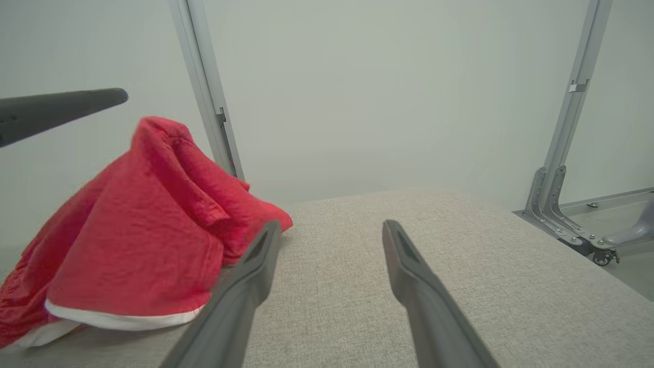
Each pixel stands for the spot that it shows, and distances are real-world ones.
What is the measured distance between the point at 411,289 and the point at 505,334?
165mm

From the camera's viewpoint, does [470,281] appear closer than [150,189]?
No

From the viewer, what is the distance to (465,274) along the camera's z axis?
0.240 metres

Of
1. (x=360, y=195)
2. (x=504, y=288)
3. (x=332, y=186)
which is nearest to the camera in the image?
(x=504, y=288)

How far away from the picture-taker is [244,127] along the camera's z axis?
643 mm

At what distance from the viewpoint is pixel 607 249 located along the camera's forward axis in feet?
2.168

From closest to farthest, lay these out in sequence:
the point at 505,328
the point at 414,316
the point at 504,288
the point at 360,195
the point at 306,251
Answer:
the point at 414,316
the point at 505,328
the point at 504,288
the point at 306,251
the point at 360,195

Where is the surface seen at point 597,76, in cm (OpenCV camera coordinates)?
(75.9, -36.3, 65.7)

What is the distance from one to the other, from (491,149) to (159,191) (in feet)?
2.779

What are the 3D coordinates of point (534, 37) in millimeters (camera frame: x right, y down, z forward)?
(533, -433, 615)

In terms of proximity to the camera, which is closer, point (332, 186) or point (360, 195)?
point (360, 195)

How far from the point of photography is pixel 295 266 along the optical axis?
26.4 centimetres

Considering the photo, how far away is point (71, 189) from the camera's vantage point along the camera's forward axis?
646 mm

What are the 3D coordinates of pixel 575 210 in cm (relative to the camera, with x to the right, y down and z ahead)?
(85.7, 1.6, 83.6)

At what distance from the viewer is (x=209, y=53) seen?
1.846ft

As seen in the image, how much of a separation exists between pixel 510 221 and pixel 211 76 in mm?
659

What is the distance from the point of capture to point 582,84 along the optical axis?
0.665 m

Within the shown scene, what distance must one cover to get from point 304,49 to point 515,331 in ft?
2.082

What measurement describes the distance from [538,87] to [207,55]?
0.866 metres

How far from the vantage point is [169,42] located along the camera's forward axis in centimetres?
54.2

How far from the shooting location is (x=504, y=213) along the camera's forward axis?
13.84 inches

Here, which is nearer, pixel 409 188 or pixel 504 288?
pixel 504 288

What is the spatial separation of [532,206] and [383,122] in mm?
618
